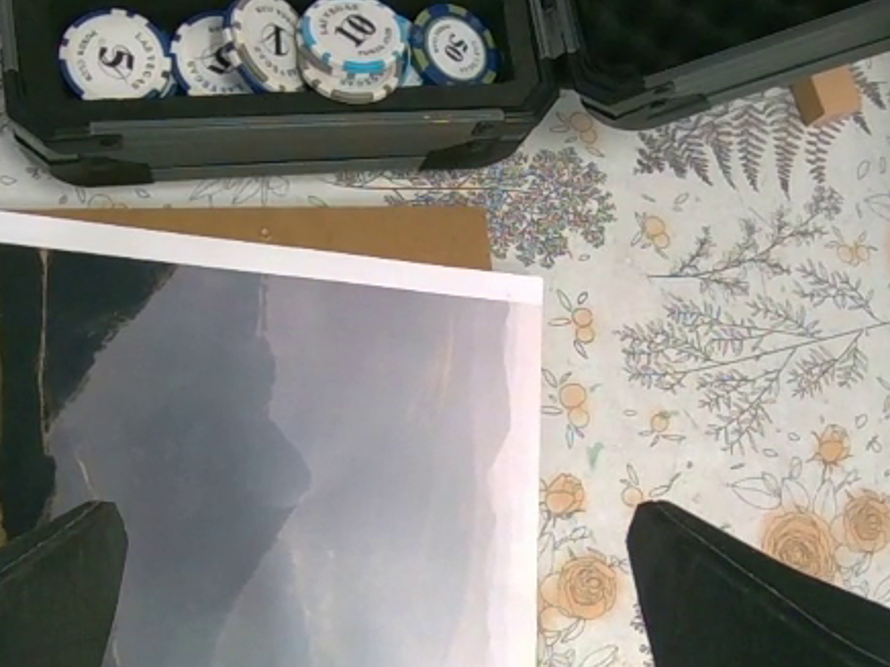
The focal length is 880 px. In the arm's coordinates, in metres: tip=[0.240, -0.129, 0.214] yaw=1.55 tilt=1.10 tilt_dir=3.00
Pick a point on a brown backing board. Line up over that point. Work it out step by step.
Brown backing board: pixel (435, 237)
Going straight down, the gripper lands at: (266, 555)
Gap right in the picture ~ 0.067 m
Gap up in the picture ~ 0.135 m
Picture right, in the arm's axes = (cos(yaw), sin(yaw)) = (cos(1.55), sin(1.55)) = (0.021, 1.000)
Picture up, in the arm's axes = (-sin(yaw), cos(yaw)) = (-1.000, 0.021)
Move = gap right * picture right + gap up * picture up = 0.067 * (0.021, 1.000) + 0.135 * (-1.000, 0.021) = (-0.134, 0.070) m
Goal = tip + move = (0.240, -0.129) + (-0.134, 0.070) = (0.106, -0.059) m
Distance to move = sqrt((-0.134)**2 + 0.070**2) = 0.151 m
Lined up already (within 0.02 m)? 0.151 >= 0.02, so no
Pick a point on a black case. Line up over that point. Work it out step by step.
Black case: pixel (662, 5)
Going straight down, the gripper lands at: (266, 555)
Gap right in the picture ~ 0.144 m
Gap up in the picture ~ 0.217 m
Picture right, in the arm's axes = (cos(yaw), sin(yaw)) = (cos(1.55), sin(1.55)) = (0.021, 1.000)
Picture up, in the arm's axes = (-sin(yaw), cos(yaw)) = (-1.000, 0.021)
Move = gap right * picture right + gap up * picture up = 0.144 * (0.021, 1.000) + 0.217 * (-1.000, 0.021) = (-0.214, 0.149) m
Goal = tip + move = (0.240, -0.129) + (-0.214, 0.149) = (0.026, 0.020) m
Distance to move = sqrt((-0.214)**2 + 0.149**2) = 0.261 m
Lined up already (within 0.02 m)? 0.261 >= 0.02, so no
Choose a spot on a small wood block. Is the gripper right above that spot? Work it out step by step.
Small wood block: pixel (825, 96)
Going straight down, the gripper lands at: (266, 555)
Gap right in the picture ~ 0.265 m
Gap up in the picture ~ 0.227 m
Picture right, in the arm's axes = (cos(yaw), sin(yaw)) = (cos(1.55), sin(1.55)) = (0.021, 1.000)
Picture up, in the arm's axes = (-sin(yaw), cos(yaw)) = (-1.000, 0.021)
Move = gap right * picture right + gap up * picture up = 0.265 * (0.021, 1.000) + 0.227 * (-1.000, 0.021) = (-0.221, 0.270) m
Goal = tip + move = (0.240, -0.129) + (-0.221, 0.270) = (0.019, 0.141) m
Distance to move = sqrt((-0.221)**2 + 0.270**2) = 0.349 m
Lined up (within 0.02 m)? 0.349 >= 0.02, so no
